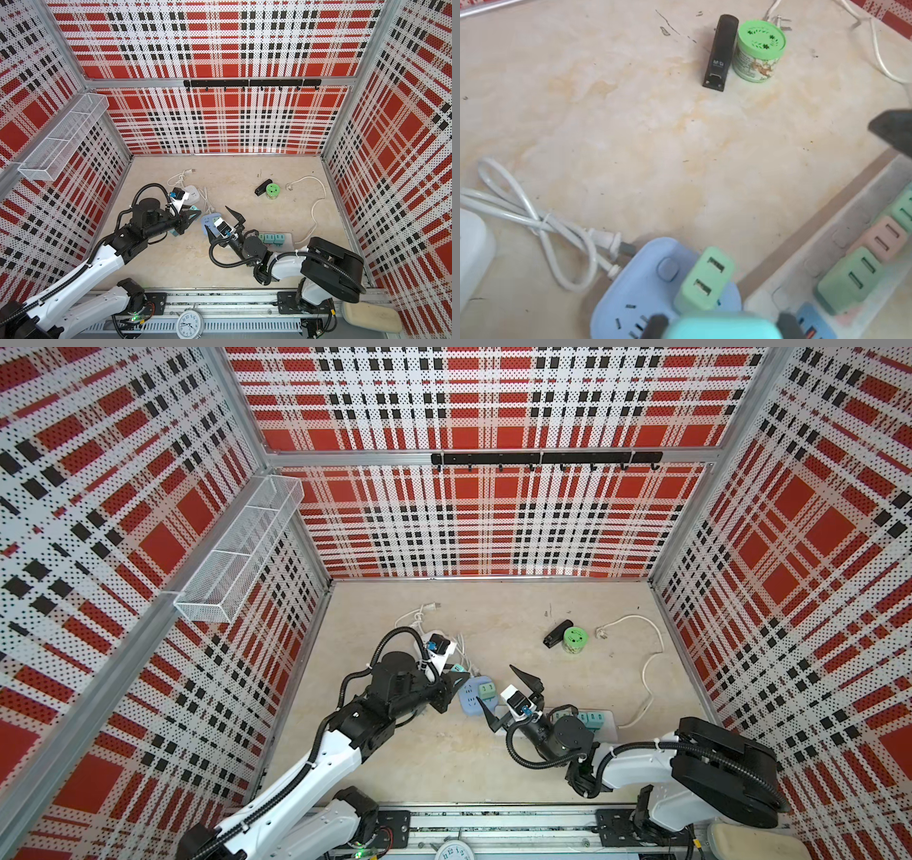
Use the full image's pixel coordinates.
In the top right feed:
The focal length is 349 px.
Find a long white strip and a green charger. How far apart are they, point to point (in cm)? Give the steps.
Long white strip: at (818, 260), depth ≈ 31.7 cm
Green charger: at (703, 280), depth ≈ 24.4 cm
Offset in the image plane ≈ 10.1 cm
Depth offset = 31.7 - 24.4 = 7.3 cm
Distance = √(offset in the image plane² + depth offset²) = √(10.1² + 7.3²) = 12.5 cm
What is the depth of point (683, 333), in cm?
7.2
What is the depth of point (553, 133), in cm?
38.3
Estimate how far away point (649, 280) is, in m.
0.281
